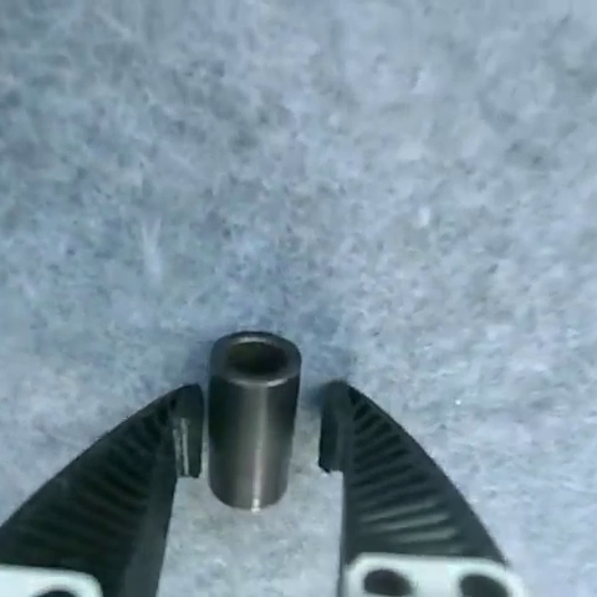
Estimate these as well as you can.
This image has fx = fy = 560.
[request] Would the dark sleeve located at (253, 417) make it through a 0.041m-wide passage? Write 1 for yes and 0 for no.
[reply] 1
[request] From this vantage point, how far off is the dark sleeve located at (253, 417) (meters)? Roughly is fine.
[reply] 0.11
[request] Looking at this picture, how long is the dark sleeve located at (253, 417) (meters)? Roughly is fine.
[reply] 0.04
